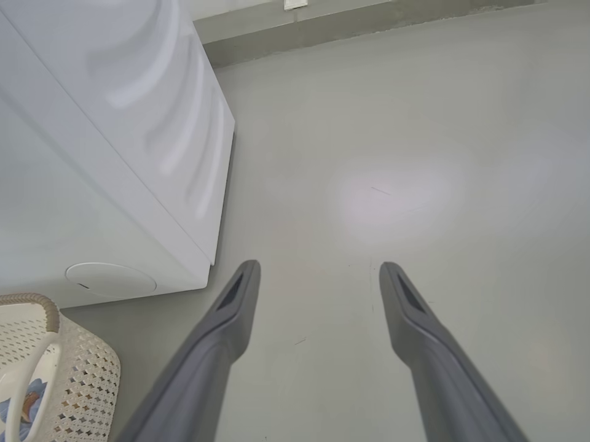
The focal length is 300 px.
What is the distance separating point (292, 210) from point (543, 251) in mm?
341

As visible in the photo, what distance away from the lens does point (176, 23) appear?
1.433 feet

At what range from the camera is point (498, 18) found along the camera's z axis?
0.687m

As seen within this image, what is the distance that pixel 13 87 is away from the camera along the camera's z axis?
0.656ft

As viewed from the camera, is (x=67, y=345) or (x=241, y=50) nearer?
(x=67, y=345)

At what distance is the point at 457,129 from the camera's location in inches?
19.72

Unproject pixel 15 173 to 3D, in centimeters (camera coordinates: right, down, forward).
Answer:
(-22.5, -3.8, 24.2)

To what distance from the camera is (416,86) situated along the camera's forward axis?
599mm

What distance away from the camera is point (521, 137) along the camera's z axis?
45.7 cm

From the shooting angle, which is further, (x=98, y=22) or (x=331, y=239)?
(x=331, y=239)

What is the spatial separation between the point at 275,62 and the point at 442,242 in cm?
65.3

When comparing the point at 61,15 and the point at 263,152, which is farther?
the point at 263,152

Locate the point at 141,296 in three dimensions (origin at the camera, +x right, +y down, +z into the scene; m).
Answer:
(-0.230, 0.114, 0.459)

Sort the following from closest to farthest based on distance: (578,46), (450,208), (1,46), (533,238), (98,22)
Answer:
1. (1,46)
2. (98,22)
3. (533,238)
4. (450,208)
5. (578,46)

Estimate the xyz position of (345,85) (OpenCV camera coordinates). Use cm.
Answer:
(11.1, -30.3, 66.4)

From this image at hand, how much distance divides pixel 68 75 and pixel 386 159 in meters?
0.424

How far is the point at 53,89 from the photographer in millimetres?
229

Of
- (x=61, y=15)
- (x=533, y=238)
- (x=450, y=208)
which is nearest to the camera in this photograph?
(x=61, y=15)

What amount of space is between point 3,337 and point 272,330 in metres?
0.363

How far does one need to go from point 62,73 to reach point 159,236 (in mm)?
168

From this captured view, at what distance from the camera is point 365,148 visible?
528mm

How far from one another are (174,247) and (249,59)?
665 mm

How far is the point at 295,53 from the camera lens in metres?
0.799
